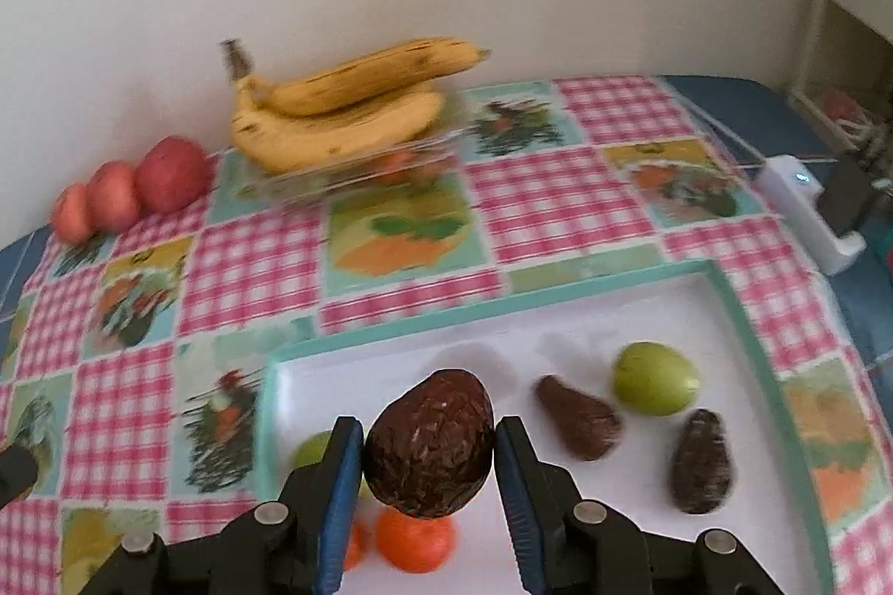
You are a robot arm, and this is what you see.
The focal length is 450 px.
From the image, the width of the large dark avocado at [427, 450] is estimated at 41 millimeters.
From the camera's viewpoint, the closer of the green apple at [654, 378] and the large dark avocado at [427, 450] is the large dark avocado.
